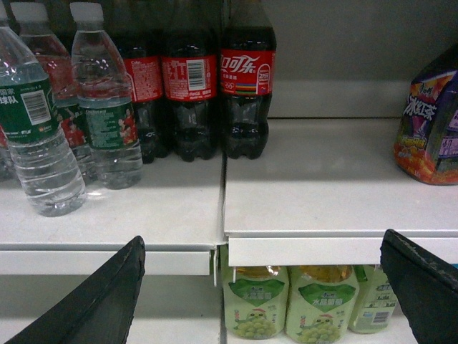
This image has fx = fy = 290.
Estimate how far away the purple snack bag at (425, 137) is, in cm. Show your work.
Real size ≈ 15.6 cm
Opposite edges: (425, 67), (425, 183)
Apparent size = 183 − 67 = 116 px
Depth = focal length × real size ÷ apparent size = 290 × 15.6 ÷ 116 = 39.0 cm
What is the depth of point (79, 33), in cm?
31.3
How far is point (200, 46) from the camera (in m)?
0.376
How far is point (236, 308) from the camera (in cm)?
42.7
